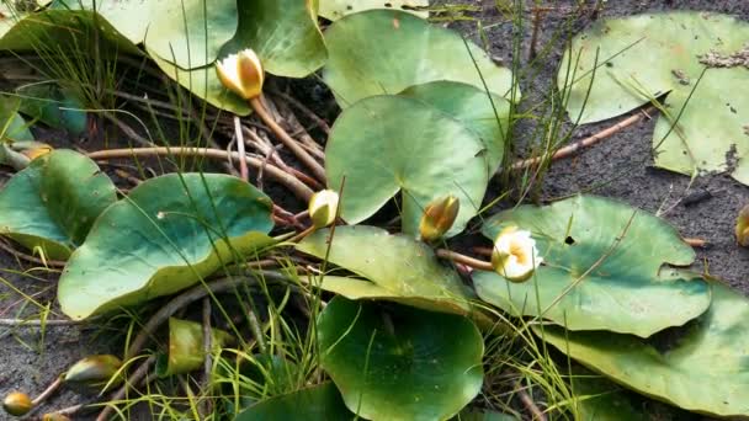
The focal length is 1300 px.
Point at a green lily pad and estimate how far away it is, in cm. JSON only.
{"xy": [599, 270], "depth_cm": 134.4}
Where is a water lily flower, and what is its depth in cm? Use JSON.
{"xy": [515, 254], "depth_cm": 129.8}
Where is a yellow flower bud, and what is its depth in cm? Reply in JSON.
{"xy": [94, 369], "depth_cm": 127.6}
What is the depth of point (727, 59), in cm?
154.8
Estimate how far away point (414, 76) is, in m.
1.480
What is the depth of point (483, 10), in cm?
160.4
